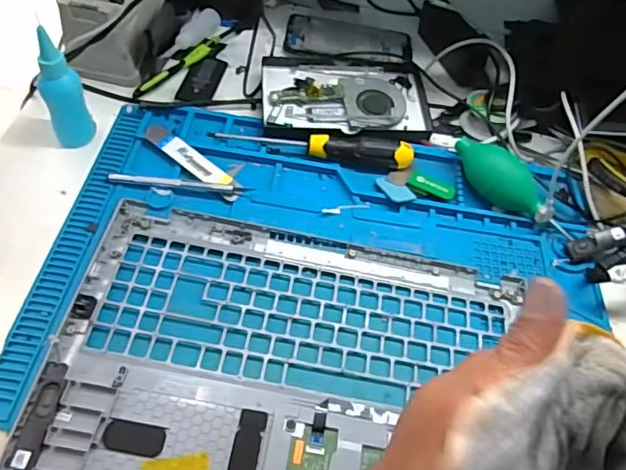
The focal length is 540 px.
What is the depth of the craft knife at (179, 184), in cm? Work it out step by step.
Edges: (107, 178), (251, 190)
Physical span parallel to the image plane ≈ 13.2 cm
Span in the image = √((251 - 107)² + (190 - 178)²) = 144 px
Depth = focal length × physical span / span in the image = 540 × 13.2 / 144 = 49.5 cm
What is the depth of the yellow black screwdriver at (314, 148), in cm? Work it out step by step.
Edges: (216, 132), (415, 158)
Physical span parallel to the image plane ≈ 20.1 cm
Span in the image = √((415 - 216)² + (158 - 132)²) = 201 px
Depth = focal length × physical span / span in the image = 540 × 20.1 / 201 = 54.0 cm
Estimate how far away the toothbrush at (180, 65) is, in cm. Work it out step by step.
Edges: (135, 90), (235, 32)
Physical span parallel to the image plane ≈ 12.9 cm
Span in the image = √((235 - 135)² + (90 - 32)²) = 116 px
Depth = focal length × physical span / span in the image = 540 × 12.9 / 116 = 60.1 cm
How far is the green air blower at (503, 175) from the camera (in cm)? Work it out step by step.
Edges: (455, 144), (551, 215)
Physical span parallel to the image plane ≈ 11.7 cm
Span in the image = √((551 - 455)² + (215 - 144)²) = 119 px
Depth = focal length × physical span / span in the image = 540 × 11.7 / 119 = 53.1 cm
